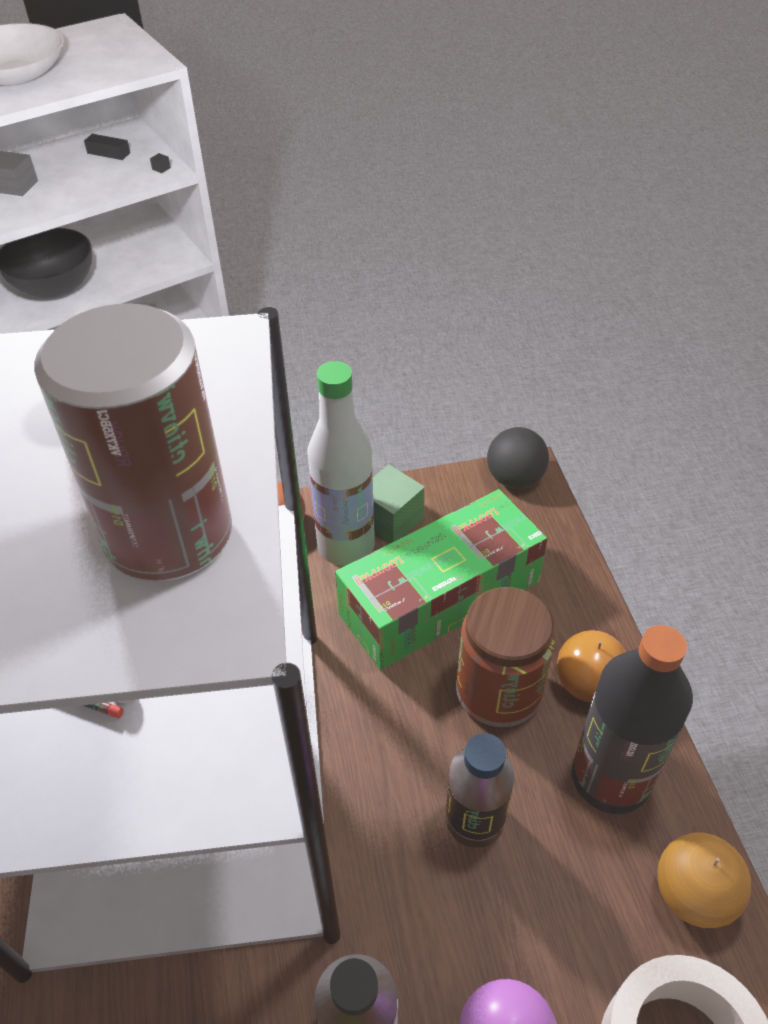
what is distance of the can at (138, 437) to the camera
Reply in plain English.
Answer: In this image, the depth of the can at (138, 437) is roughly 373 millimetres.
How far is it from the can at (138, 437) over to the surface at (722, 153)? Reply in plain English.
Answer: The distance from the can at (138, 437) to the surface at (722, 153) is 2787 millimetres.
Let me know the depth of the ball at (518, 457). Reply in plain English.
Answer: The ball at (518, 457) appears at a camera distance of 955 millimetres.
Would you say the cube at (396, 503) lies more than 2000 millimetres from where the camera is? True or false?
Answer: False
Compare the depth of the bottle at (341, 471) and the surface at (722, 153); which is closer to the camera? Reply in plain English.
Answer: In this photo, of the bottle at (341, 471) and the surface at (722, 153), the one closer to the camera is the bottle at (341, 471).
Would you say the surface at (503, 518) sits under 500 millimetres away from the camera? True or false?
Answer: False
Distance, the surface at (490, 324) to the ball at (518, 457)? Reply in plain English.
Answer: The distance separating the surface at (490, 324) and the ball at (518, 457) is roughly 1296 millimetres.
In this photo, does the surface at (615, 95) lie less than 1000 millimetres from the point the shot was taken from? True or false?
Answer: False
